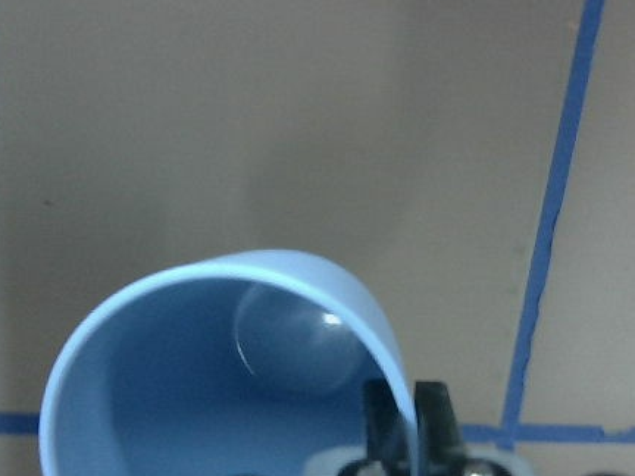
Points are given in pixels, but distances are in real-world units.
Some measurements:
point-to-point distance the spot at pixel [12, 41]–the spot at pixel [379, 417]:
19.6 cm
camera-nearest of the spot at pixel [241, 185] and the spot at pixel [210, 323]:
The spot at pixel [210, 323]
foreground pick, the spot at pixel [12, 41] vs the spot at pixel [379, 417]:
The spot at pixel [379, 417]
